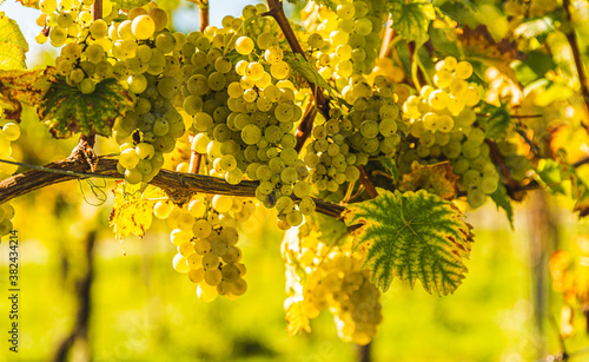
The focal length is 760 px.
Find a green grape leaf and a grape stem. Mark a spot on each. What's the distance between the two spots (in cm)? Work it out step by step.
Green grape leaf: at (411, 239), depth ~ 58.9 cm
Grape stem: at (305, 125), depth ~ 59.3 cm
Difference across the image ~ 12.1 cm
Depth difference = 59.3 - 58.9 = 0.4 cm
Distance = sqrt(difference across the image**2 + depth difference**2) = sqrt(12.1**2 + 0.4**2) = 12.1 cm
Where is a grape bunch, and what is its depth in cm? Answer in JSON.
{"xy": [247, 111], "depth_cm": 52.0}
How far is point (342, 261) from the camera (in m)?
0.700
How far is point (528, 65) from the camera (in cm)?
82.5
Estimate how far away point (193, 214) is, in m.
0.584
